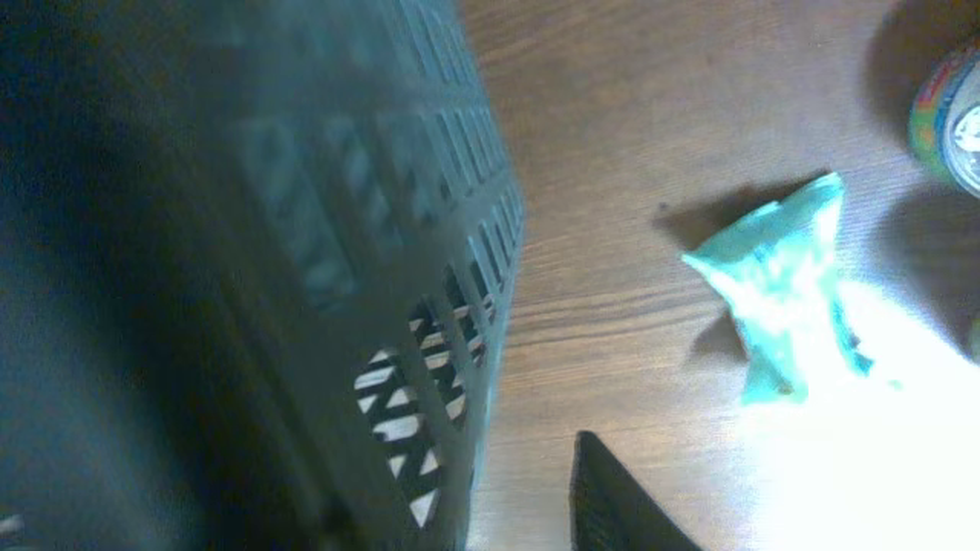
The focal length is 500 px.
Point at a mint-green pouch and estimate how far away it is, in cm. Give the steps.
Pixel: (767, 265)
Edges: (759, 210), (832, 385)
Size in the image = sqrt((832 - 759)**2 + (385 - 210)**2) = 190 px
Real size ~ 9.4 cm
Distance = focal length * real size / size in the image = 500 * 9.4 / 190 = 24.7 cm
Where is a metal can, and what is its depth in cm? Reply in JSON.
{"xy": [944, 124], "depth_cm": 21.3}
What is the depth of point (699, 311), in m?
0.295
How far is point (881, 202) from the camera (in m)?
0.253
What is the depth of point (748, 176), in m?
0.264
